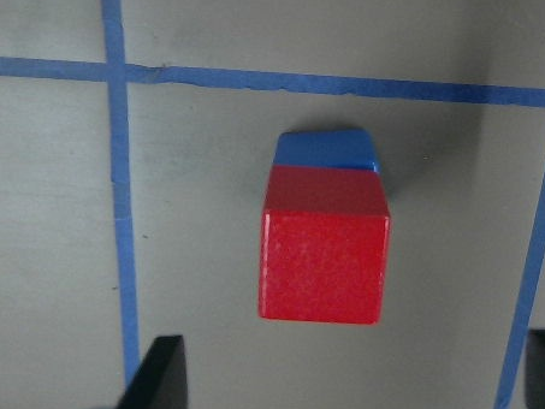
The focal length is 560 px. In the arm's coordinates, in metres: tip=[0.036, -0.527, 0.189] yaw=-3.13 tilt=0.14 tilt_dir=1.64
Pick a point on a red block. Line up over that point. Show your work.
Red block: pixel (325, 215)
Where the gripper would land: (338, 243)
Offset right in the image ≈ -0.005 m
Offset up in the image ≈ 0.012 m
Image right, in the arm's axes = (cos(yaw), sin(yaw)) = (cos(-3.13), sin(-3.13)) = (-1.000, -0.012)
Image up, in the arm's axes = (-sin(yaw), cos(yaw)) = (0.012, -1.000)
Move = offset right · image right + offset up · image up = -0.005 · (-1.000, -0.012) + 0.012 · (0.012, -1.000) = (0.005, -0.012) m
Goal = tip + move = (0.036, -0.527) + (0.005, -0.012) = (0.041, -0.539) m
Length of the move = √(0.005² + (-0.012)²) = 0.013 m
Already lined up (within 0.02 m)? 0.013 < 0.02, so yes
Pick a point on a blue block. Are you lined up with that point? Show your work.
Blue block: pixel (341, 149)
Where the gripper would land: (338, 243)
Offset right in the image ≈ 0.006 m
Offset up in the image ≈ 0.018 m
Image right, in the arm's axes = (cos(yaw), sin(yaw)) = (cos(-3.13), sin(-3.13)) = (-1.000, -0.012)
Image up, in the arm's axes = (-sin(yaw), cos(yaw)) = (0.012, -1.000)
Move = offset right · image right + offset up · image up = 0.006 · (-1.000, -0.012) + 0.018 · (0.012, -1.000) = (-0.006, -0.018) m
Goal = tip + move = (0.036, -0.527) + (-0.006, -0.018) = (0.030, -0.545) m
Length of the move = √((-0.006)² + (-0.018)²) = 0.019 m
Lined up (within 0.02 m)? 0.019 < 0.02, so yes
